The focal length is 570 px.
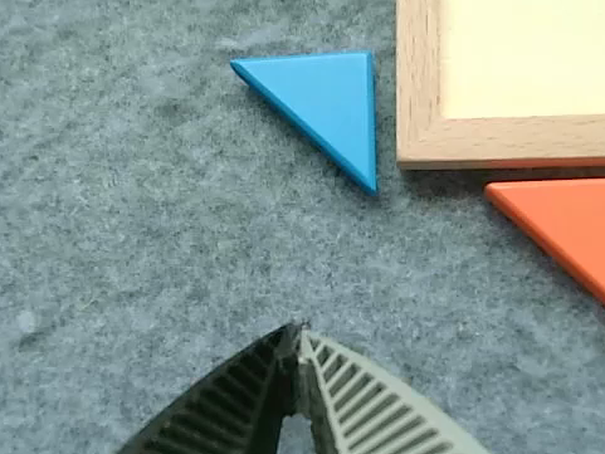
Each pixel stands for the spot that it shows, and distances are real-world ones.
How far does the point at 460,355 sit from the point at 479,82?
0.064 meters

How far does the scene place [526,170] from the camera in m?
0.130

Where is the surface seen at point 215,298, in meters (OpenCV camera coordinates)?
(-0.021, 0.018, 0.141)

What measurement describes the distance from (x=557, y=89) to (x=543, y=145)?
17 millimetres

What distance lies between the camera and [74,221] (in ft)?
0.495

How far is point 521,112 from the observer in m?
0.131

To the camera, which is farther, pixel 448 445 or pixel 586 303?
pixel 586 303

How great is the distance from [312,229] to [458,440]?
0.220ft

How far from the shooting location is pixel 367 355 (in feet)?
0.434

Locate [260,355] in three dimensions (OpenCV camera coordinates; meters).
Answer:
(-0.009, 0.027, 0.117)

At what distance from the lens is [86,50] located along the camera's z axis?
15.7 centimetres

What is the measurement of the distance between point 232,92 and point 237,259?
0.043 m

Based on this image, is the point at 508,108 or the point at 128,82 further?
the point at 128,82

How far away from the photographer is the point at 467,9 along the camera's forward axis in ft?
0.451

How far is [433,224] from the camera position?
0.134 metres

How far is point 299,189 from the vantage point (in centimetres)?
14.1

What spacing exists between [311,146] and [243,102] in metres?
0.021

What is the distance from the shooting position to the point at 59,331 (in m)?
0.147

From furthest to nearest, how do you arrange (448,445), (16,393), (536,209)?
(16,393) → (536,209) → (448,445)

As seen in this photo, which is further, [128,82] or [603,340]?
[128,82]

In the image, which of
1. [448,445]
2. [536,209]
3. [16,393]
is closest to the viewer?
[448,445]

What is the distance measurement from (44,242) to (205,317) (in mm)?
48

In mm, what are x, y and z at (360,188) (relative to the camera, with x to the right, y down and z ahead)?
(14, -10, 139)
